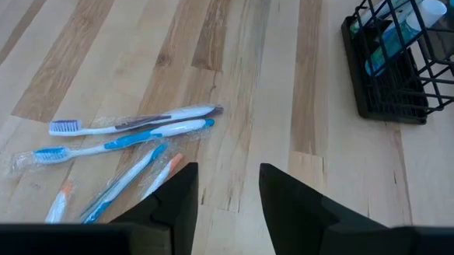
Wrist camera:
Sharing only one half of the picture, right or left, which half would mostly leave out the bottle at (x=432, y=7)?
left
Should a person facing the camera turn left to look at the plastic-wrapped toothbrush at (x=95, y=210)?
no
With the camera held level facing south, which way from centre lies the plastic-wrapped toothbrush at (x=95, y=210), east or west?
east
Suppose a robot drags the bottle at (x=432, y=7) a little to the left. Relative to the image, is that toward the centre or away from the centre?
toward the centre
